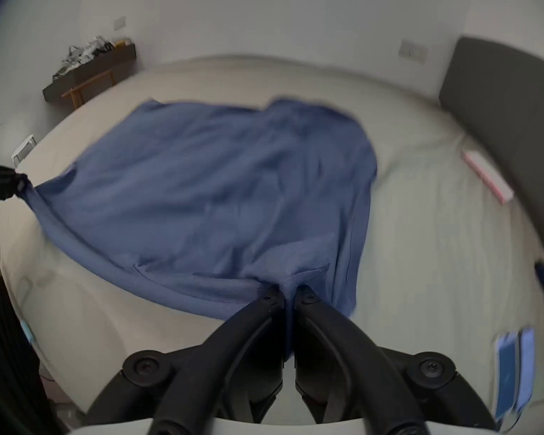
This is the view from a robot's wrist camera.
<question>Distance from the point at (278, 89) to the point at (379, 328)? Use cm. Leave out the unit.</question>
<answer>66.0</answer>
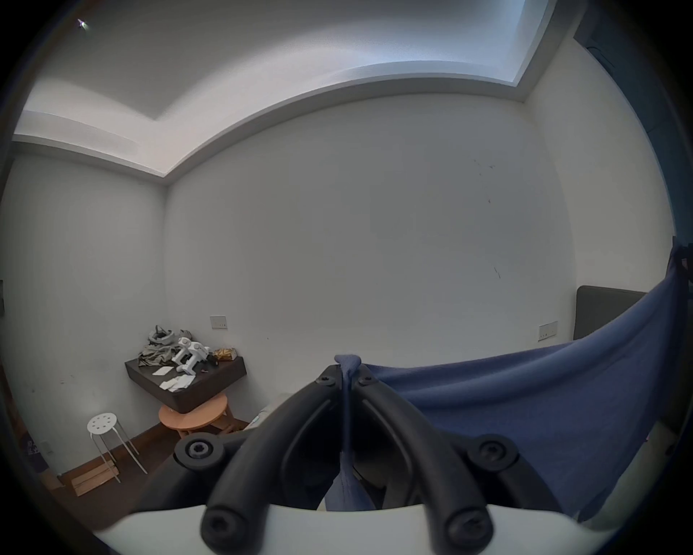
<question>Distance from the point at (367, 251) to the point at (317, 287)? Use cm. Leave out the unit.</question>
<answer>33.4</answer>
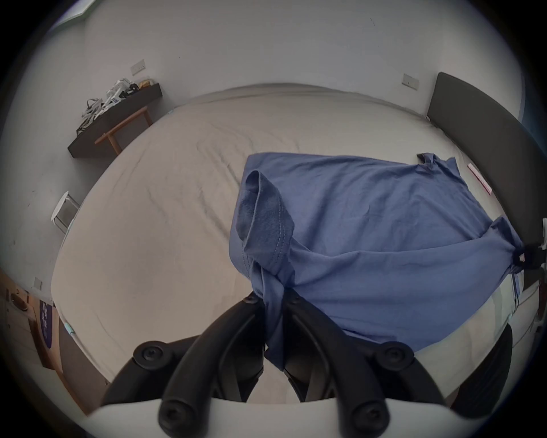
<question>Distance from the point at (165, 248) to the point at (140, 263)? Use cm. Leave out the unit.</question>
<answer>5.9</answer>
